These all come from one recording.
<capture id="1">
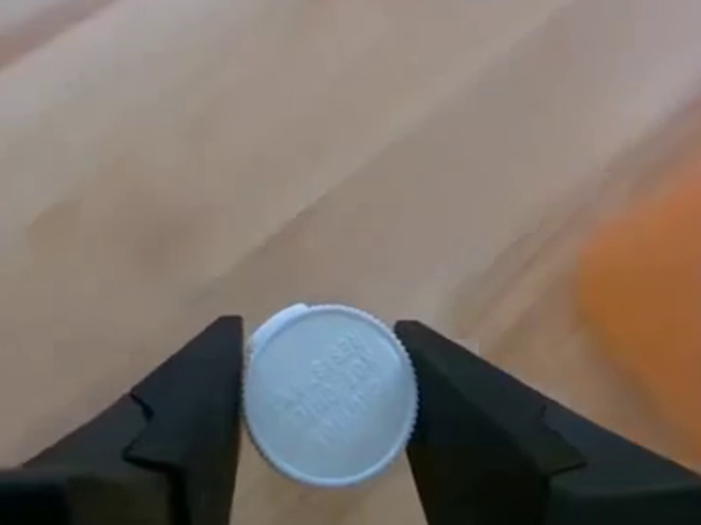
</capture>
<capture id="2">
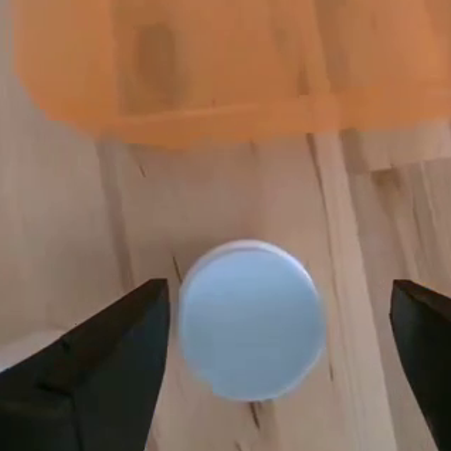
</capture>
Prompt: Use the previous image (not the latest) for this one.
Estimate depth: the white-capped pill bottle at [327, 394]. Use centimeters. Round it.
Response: 9 centimeters.

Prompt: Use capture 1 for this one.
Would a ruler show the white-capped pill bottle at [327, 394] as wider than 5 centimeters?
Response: No.

